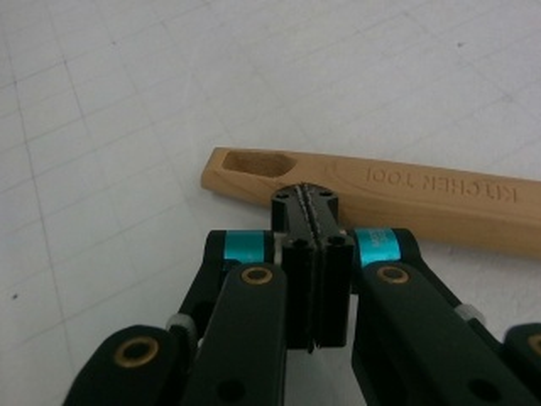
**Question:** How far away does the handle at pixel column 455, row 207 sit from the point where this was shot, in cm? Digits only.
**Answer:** 10.5

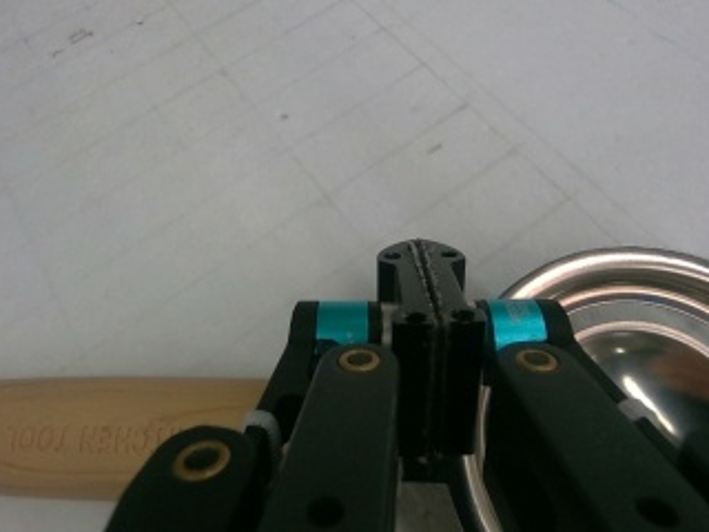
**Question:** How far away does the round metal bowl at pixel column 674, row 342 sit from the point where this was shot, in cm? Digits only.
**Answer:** 9.0

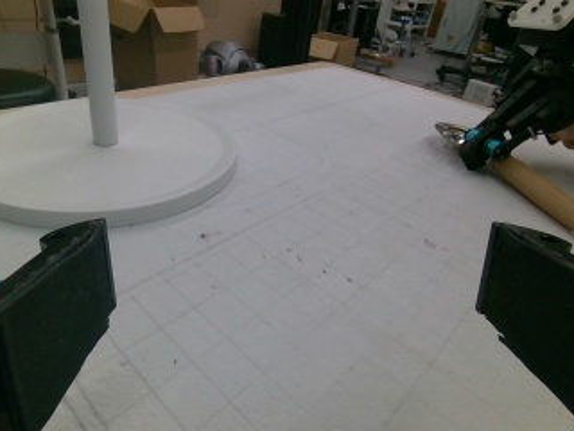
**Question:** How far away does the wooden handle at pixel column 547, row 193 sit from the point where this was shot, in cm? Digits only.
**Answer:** 32.5

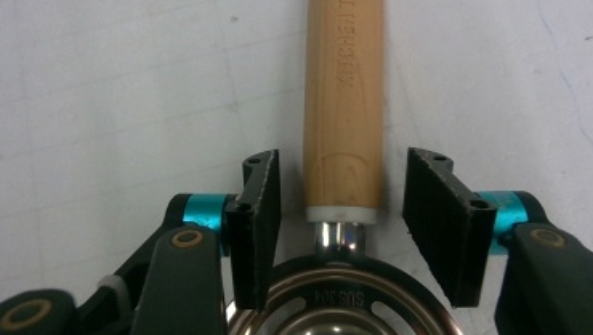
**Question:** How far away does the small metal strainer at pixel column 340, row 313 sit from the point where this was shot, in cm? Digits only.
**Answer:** 8.1

